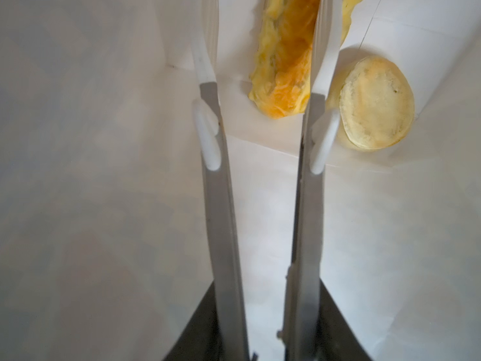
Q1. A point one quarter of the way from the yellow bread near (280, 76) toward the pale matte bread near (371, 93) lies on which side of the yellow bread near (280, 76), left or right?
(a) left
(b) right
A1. (b)

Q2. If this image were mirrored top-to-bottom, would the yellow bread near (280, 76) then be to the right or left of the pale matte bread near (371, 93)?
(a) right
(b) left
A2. (b)

